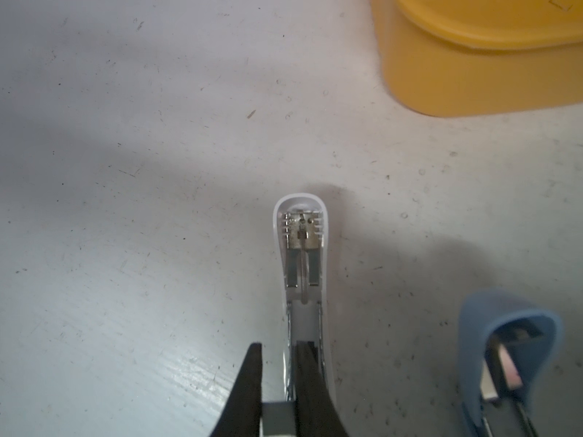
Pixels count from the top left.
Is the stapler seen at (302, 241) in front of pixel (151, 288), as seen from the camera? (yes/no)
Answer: Yes.
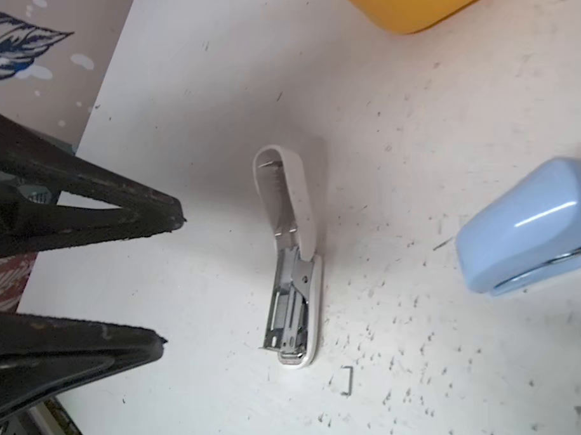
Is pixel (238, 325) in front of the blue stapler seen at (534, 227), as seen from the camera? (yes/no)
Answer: No.
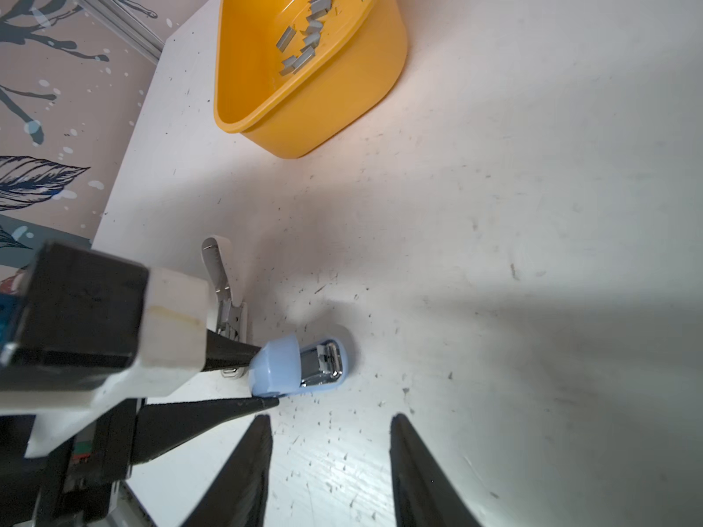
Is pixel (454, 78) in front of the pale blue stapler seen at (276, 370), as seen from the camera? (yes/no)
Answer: No.
